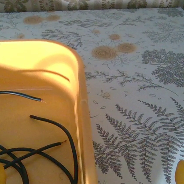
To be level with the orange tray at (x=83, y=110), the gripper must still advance 0.036 meters.
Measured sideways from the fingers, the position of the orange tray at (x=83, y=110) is 0.004 meters to the left.
